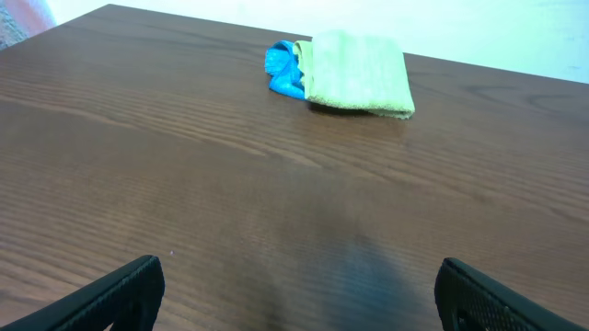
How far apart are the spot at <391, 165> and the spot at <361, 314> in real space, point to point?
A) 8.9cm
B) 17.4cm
B)
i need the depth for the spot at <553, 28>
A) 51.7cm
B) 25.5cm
A)
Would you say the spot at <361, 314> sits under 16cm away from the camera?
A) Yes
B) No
B)
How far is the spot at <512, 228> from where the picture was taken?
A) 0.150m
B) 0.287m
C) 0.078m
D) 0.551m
B)
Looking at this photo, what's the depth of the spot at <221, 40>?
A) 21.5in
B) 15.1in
A)
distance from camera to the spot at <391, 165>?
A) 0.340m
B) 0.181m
A)
